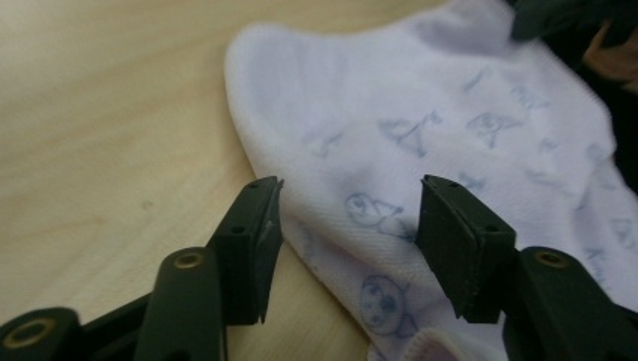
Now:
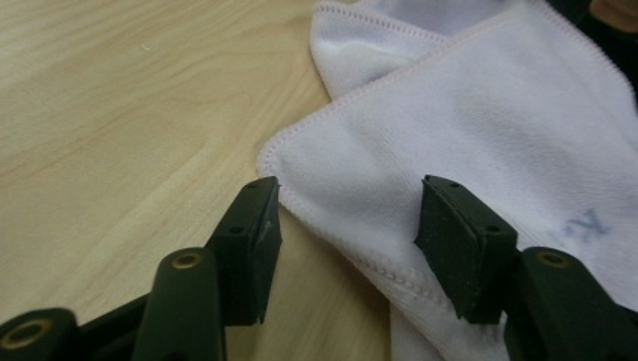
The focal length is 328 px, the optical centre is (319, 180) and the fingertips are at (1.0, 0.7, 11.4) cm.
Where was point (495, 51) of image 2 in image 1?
[495, 80]
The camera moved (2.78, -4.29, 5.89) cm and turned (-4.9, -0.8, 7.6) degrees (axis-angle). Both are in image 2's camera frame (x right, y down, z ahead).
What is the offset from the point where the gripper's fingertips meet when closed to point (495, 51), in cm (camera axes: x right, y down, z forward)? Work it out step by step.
In image 1: (495, 80)
Lens distortion: small, but the point shifts too little to triangulate reliably
Depth ≈ 16.5 cm
Right of the camera ≈ 9.0 cm
Down from the camera ≈ -6.6 cm
From the fingertips = (right, down, depth) − fingertips = (9.0, -6.6, 16.5) − (1.0, 0.7, 11.4) = (8.0, -7.3, 5.1) cm
Between the fingers? no
